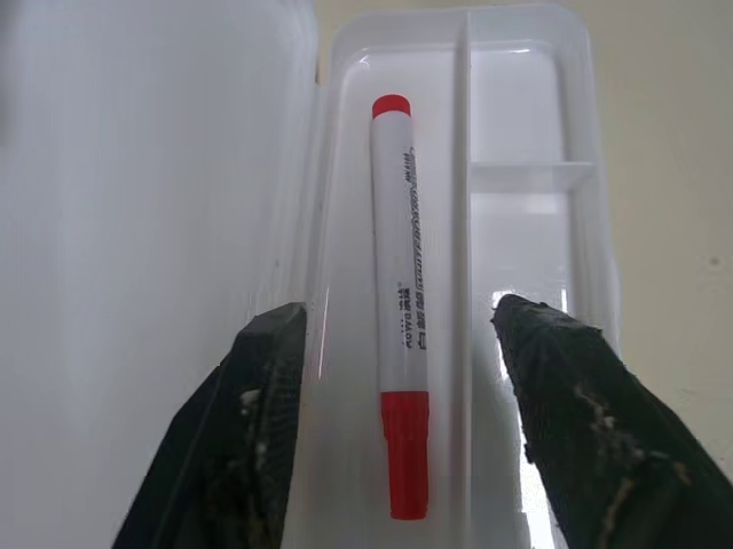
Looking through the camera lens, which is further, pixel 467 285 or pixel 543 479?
pixel 467 285

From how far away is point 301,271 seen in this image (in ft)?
0.472

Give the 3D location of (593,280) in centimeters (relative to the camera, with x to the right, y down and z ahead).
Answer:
(6.8, 0.1, 13.7)

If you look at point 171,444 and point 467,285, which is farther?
point 467,285

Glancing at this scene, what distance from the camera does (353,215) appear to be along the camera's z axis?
149mm

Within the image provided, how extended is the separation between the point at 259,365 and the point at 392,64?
135 millimetres

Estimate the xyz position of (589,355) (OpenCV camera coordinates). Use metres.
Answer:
(0.035, 0.012, 0.073)

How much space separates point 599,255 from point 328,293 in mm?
84

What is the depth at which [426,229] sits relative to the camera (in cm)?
14.5

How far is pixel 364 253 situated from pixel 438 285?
2.5cm

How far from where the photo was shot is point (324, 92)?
0.162 meters

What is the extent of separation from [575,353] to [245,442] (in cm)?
5.2

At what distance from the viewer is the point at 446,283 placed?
14.0cm

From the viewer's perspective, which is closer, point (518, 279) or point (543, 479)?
point (543, 479)

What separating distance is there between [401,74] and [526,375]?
0.120 metres

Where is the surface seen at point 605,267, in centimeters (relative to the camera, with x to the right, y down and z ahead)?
(7.2, -0.3, 13.8)

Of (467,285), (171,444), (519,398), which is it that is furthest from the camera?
(467,285)

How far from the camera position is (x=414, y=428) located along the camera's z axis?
0.121m

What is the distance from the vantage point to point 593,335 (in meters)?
0.077

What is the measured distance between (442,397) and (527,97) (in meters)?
0.104

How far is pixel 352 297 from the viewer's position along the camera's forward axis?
0.142 m

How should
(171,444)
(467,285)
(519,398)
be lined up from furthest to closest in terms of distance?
(467,285) → (519,398) → (171,444)

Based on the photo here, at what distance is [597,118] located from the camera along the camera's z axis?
15.0 cm
